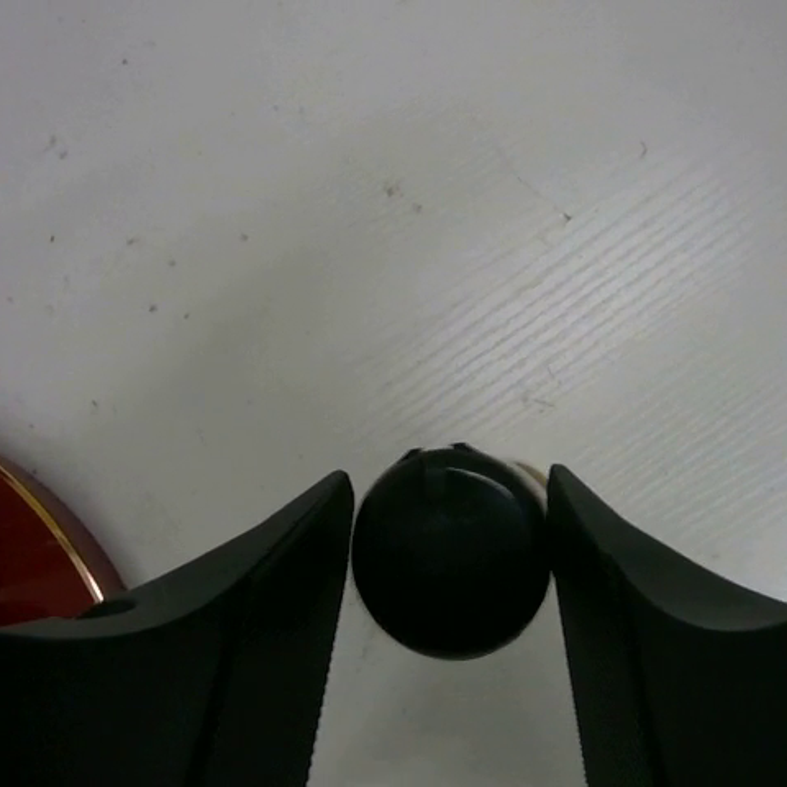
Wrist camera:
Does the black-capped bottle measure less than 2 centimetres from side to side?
no
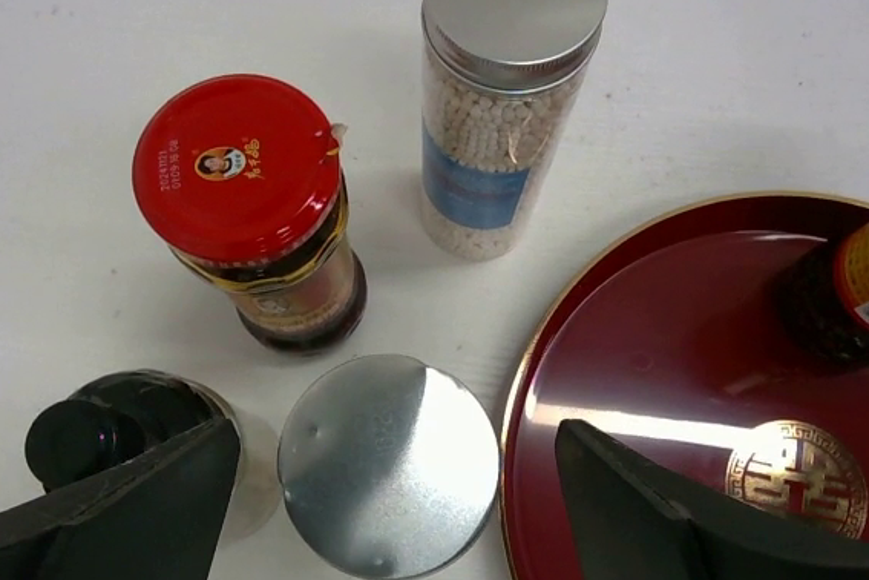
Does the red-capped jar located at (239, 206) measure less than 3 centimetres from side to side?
no
